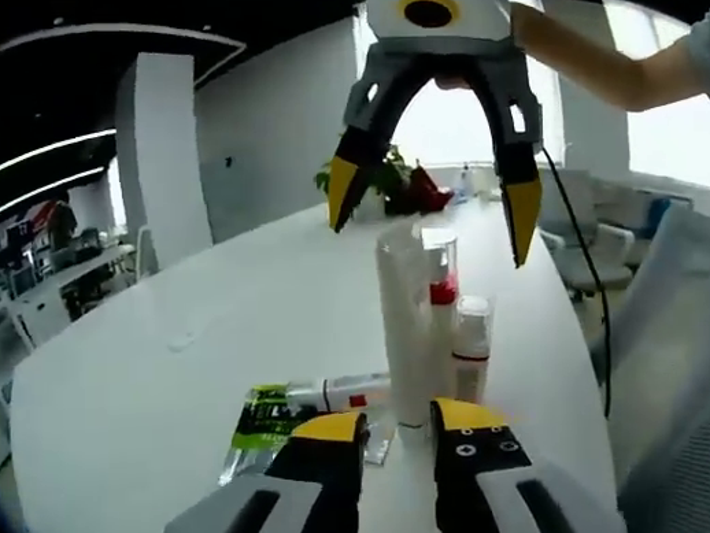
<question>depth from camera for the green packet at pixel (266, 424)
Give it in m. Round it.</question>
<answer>Roughly 0.25 m</answer>
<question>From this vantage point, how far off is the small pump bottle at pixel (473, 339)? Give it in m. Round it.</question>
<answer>Roughly 0.19 m</answer>
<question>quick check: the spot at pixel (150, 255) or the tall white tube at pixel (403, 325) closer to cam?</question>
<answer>The tall white tube at pixel (403, 325)</answer>
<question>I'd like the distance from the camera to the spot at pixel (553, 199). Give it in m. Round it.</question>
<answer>Roughly 1.37 m</answer>
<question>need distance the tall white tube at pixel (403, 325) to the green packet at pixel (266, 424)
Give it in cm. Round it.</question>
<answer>Roughly 19 cm</answer>
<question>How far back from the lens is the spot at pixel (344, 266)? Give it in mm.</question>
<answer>Roughly 664 mm</answer>
